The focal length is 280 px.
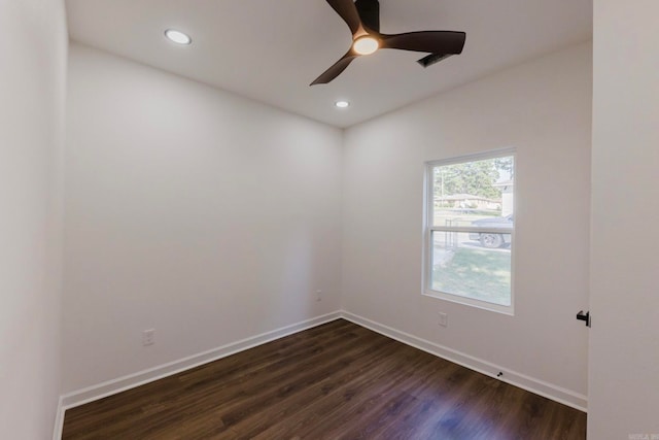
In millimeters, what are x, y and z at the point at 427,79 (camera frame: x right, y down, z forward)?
(933, -1328, 2621)

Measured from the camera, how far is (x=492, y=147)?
2520 mm

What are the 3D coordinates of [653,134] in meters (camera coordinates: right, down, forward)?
(1.10, -0.29, 0.94)

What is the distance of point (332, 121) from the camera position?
3.71 meters

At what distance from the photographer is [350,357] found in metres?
2.85

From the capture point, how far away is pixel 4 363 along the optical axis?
2.30ft

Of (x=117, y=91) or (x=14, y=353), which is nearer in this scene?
(x=14, y=353)

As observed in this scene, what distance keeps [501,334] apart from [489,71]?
2.34m

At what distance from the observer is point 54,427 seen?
1703mm

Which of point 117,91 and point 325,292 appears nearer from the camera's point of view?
point 117,91

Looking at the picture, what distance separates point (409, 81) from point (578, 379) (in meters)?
2.80

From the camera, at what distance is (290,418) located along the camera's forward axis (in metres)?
1.97

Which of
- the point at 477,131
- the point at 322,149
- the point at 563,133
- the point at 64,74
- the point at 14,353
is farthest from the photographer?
the point at 322,149

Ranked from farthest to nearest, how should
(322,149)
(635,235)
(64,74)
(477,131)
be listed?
(322,149) → (477,131) → (64,74) → (635,235)

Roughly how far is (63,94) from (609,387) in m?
3.17

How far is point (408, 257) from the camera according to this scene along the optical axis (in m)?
3.20

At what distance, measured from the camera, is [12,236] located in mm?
757

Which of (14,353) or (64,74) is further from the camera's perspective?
(64,74)

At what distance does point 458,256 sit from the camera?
2.89 m

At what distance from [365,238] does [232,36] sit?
2.59m

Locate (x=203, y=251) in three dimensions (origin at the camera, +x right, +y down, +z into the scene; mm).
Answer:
(-1231, 311, 2697)

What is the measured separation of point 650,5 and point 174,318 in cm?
340

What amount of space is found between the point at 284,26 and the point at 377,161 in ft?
6.39
